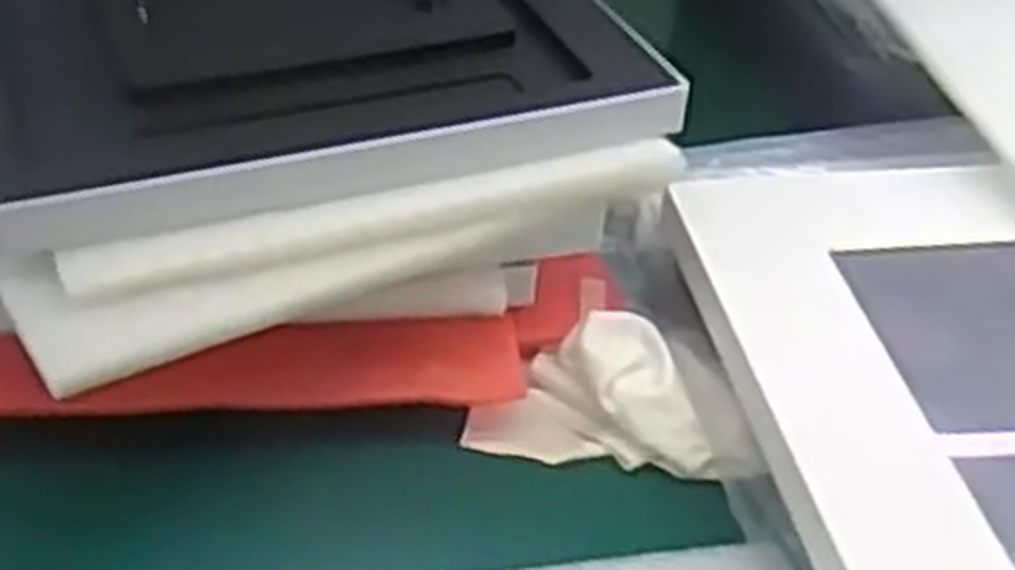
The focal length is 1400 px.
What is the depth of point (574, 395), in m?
0.513
